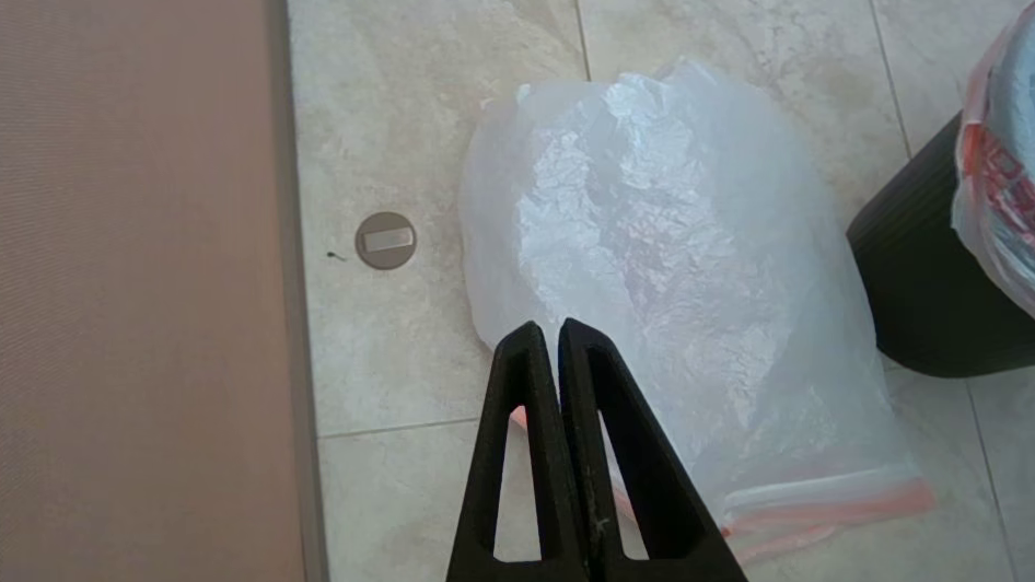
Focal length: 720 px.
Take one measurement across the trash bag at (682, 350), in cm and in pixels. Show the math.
Real size ≈ 42.0 cm
Edges: (594, 83), (751, 556)
Size in the image = √((751 - 594)² + (556 - 83)²) = 498 px
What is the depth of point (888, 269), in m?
0.607
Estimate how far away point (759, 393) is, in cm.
54.9
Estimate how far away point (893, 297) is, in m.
0.609
